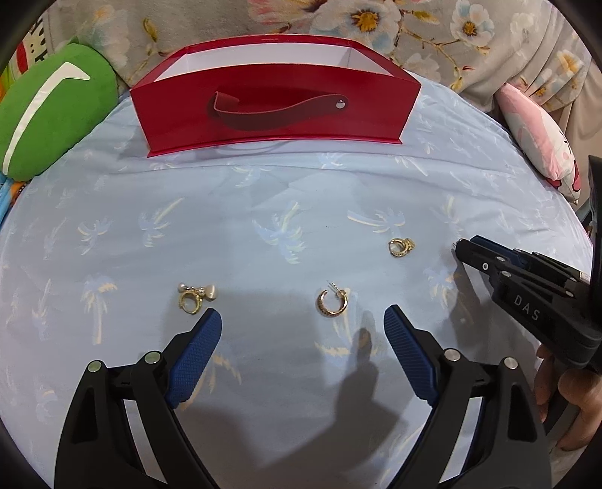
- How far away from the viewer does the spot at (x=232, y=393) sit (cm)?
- Depth: 10.2 cm.
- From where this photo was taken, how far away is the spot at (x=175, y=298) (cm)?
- Looks like 13.0 cm.
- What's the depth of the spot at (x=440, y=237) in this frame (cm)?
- Somewhere near 17.6 cm.
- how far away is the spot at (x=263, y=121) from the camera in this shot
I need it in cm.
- Somewhere near 19.3 cm.
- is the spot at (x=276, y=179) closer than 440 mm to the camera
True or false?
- true
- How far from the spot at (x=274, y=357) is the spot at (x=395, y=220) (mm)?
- Close to 141 mm.
